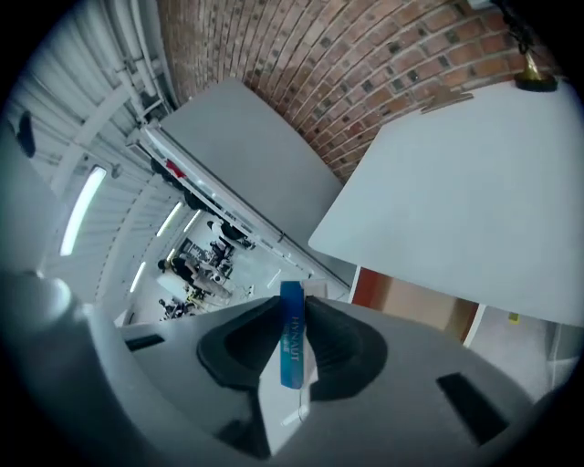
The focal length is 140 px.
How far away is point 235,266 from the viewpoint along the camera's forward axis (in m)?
3.72

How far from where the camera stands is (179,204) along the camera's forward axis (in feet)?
10.54

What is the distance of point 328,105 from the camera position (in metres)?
0.51

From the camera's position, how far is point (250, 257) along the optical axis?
3.31 meters

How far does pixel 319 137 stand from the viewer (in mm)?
701

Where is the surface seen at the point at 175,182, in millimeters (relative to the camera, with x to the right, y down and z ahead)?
(-1228, -468, 1120)

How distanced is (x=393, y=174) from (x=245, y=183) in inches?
21.86

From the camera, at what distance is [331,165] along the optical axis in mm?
838

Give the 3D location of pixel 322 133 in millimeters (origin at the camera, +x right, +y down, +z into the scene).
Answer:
(157, -526, 668)

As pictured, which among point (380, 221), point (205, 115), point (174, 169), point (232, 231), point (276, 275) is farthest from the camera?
point (276, 275)

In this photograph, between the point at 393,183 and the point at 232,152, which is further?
the point at 232,152

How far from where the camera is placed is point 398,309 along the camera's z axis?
287 mm

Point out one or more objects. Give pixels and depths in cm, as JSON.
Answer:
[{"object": "drawer", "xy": [411, 306], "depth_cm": 26.0}]

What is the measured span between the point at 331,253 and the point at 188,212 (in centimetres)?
583.1

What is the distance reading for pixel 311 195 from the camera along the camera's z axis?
2.406 ft

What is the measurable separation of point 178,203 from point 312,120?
13.927ft

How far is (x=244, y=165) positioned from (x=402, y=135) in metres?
0.62

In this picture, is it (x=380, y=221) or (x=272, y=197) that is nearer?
(x=380, y=221)
